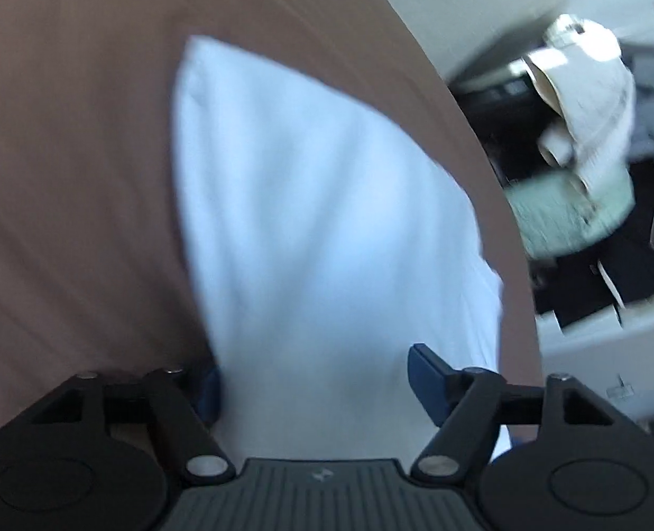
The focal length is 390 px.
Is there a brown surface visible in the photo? Yes, a brown surface is visible.
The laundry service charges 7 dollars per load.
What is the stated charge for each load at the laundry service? 7 dollars
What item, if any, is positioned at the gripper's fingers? A white cloth
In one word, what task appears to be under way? Folding
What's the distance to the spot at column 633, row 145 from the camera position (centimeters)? 96.1cm
